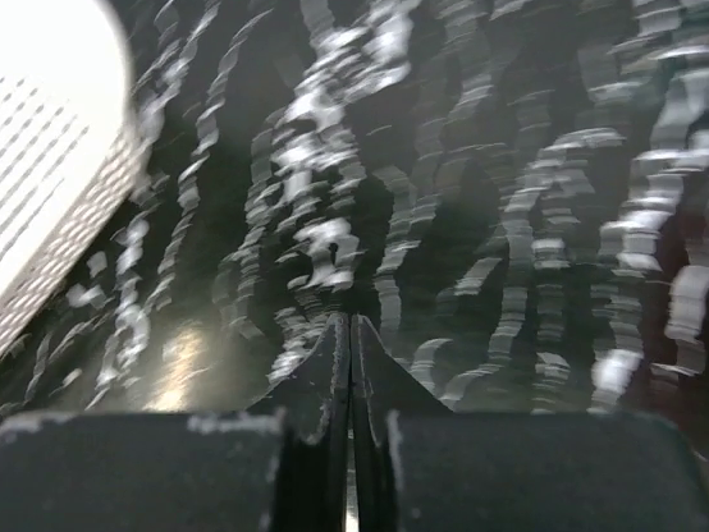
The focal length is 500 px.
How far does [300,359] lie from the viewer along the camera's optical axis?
29.2 cm

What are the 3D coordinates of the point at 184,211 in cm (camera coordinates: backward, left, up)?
(-31.2, 10.6, 3.4)

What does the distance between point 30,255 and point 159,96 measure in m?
0.13

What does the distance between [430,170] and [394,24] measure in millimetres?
104

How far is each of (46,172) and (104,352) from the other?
119 millimetres

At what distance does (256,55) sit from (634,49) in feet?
0.83

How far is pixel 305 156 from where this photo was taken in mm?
319

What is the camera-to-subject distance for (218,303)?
304mm

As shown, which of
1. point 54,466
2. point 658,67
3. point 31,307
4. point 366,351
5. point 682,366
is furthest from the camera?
point 658,67

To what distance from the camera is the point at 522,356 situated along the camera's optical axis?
304 mm

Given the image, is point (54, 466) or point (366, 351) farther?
point (366, 351)

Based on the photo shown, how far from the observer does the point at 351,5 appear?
0.33m

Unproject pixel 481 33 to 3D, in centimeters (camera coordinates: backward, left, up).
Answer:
(-33.3, -8.6, 15.6)

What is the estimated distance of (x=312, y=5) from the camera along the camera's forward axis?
0.33 metres

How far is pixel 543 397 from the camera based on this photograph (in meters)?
0.30

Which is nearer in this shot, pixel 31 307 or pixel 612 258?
pixel 31 307

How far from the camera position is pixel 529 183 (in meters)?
0.32

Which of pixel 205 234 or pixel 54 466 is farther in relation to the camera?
pixel 205 234

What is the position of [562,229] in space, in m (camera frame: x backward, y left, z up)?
(-0.316, -0.132, 0.023)

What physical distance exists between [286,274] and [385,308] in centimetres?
6.5

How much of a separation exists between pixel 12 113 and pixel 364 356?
323mm

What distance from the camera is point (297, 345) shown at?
0.991 ft

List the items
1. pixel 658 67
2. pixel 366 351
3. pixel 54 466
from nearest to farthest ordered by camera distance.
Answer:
pixel 54 466 → pixel 366 351 → pixel 658 67
